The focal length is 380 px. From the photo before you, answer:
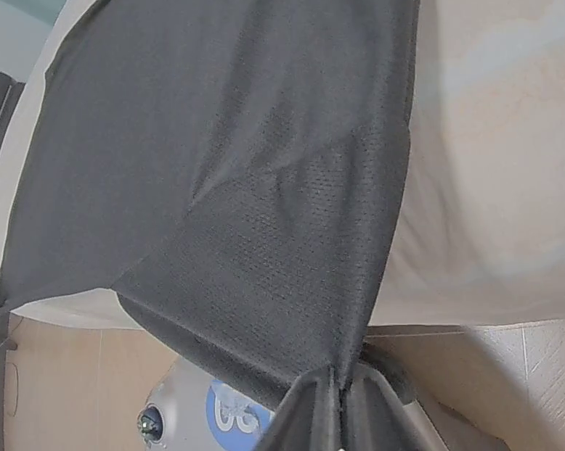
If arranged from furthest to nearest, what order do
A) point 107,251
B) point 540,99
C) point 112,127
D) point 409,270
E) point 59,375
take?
point 59,375, point 112,127, point 107,251, point 409,270, point 540,99

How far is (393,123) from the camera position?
11.5cm

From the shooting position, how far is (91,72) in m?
0.400

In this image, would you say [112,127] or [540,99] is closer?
[540,99]

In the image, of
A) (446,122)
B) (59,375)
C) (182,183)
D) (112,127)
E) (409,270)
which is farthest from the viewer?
(59,375)

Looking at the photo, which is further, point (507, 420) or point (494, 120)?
point (507, 420)

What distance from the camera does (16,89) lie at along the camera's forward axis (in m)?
2.017

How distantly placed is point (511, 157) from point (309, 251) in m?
0.071

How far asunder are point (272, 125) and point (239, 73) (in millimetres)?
49

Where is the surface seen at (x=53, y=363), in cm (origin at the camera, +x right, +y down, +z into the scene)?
(-100.8, 61.8, 151.0)

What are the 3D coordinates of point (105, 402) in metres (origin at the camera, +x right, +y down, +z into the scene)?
(-0.573, 0.571, 1.126)

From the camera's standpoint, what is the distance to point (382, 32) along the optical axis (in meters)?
0.122

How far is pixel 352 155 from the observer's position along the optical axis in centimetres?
12.1

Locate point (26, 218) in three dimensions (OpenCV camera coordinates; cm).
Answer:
(-34.8, -0.2, 46.6)

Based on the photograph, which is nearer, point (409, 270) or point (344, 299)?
point (344, 299)

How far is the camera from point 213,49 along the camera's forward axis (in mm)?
209

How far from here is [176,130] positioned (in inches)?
8.72

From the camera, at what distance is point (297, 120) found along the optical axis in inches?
5.74

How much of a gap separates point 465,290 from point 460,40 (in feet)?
0.306

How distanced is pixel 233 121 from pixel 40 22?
294.2 centimetres

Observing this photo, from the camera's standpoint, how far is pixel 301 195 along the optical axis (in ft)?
0.441

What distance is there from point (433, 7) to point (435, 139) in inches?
2.17

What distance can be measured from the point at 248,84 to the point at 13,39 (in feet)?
9.319
